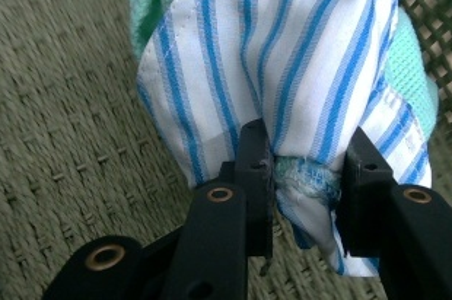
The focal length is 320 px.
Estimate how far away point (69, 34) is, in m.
0.176
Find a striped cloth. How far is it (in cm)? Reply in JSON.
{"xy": [267, 48], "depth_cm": 8.8}
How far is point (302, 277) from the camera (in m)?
0.169
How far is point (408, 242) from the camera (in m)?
0.060
